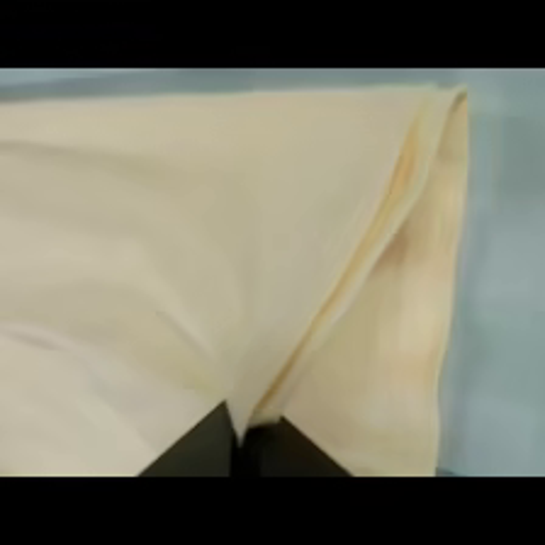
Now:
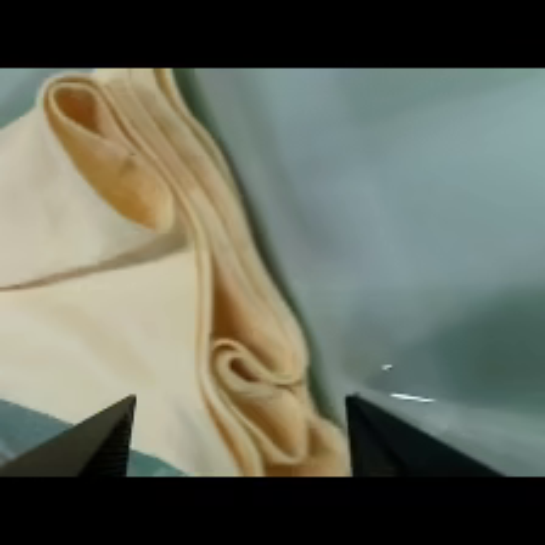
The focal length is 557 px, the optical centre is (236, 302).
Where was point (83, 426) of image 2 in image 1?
on the gripper
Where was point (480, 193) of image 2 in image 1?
out of view
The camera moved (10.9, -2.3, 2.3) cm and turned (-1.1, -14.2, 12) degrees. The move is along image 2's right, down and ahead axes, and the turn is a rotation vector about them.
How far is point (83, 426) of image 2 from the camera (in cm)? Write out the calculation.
Match in image 1: it moves with the camera, so can't triangulate
Depth by eye: about 16.3 cm
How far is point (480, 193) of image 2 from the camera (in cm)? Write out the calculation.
Match in image 1: out of view, so can't triangulate
Depth by eye: about 12.2 cm
